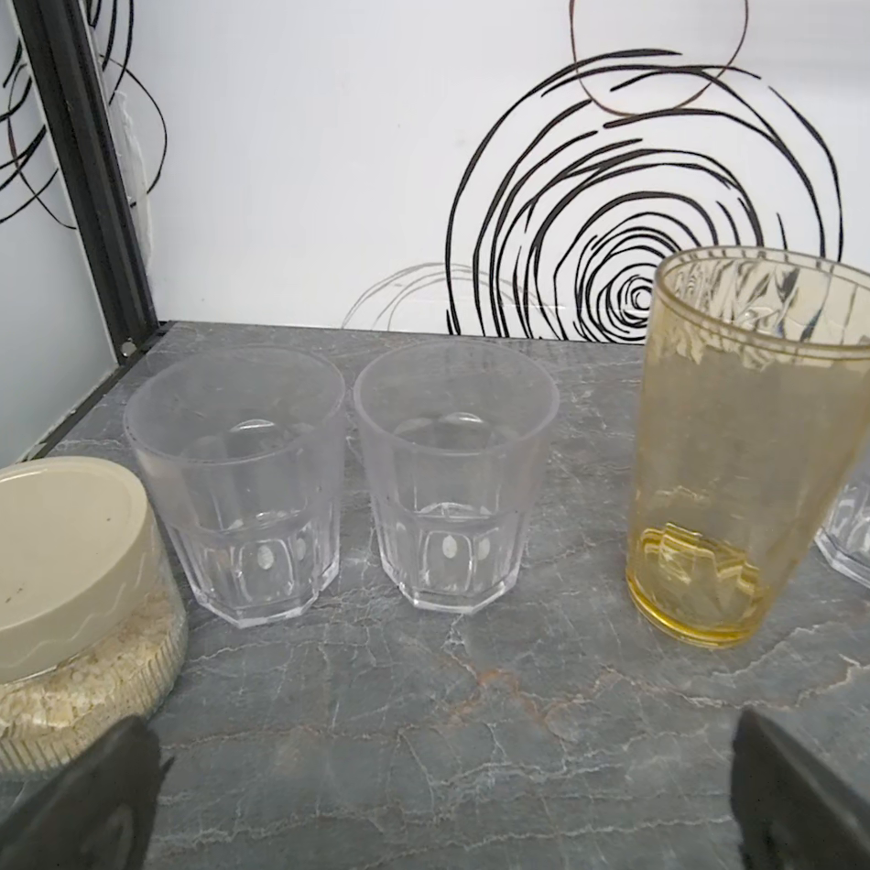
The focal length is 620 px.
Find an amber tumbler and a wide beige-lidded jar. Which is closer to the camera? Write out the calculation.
Amber tumbler: pixel (821, 320), depth ≈ 23.1 cm
Wide beige-lidded jar: pixel (21, 591), depth ≈ 18.7 cm
Compare the depths: 18.7 < 23.1
Closer: wide beige-lidded jar
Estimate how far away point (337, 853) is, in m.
0.197
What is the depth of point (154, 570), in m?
0.219
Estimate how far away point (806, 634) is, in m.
0.268
